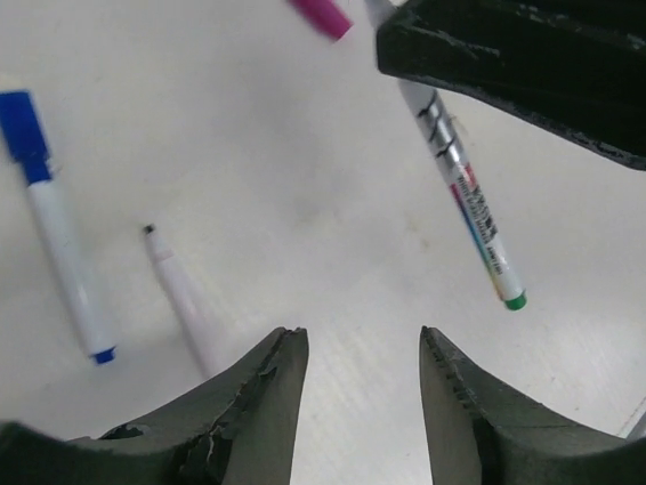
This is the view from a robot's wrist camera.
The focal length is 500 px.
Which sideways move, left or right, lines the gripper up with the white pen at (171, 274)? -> left
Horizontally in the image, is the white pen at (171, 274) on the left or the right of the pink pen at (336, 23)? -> left
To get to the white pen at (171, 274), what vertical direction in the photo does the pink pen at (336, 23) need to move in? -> down
